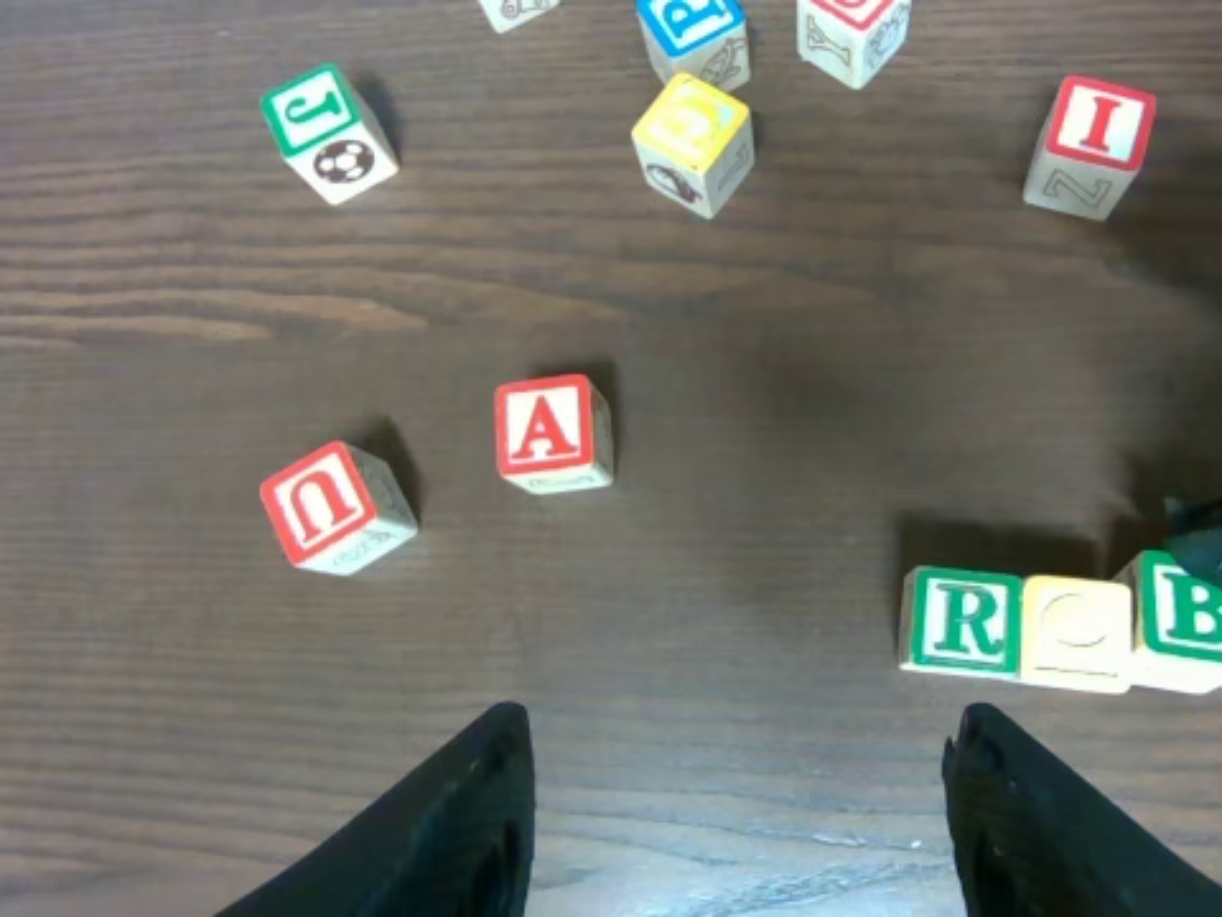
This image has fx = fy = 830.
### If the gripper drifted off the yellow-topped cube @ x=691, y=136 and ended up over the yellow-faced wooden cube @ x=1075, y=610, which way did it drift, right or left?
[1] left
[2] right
[2] right

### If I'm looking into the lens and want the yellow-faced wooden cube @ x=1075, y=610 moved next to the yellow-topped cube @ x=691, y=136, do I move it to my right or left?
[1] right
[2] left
[1] right

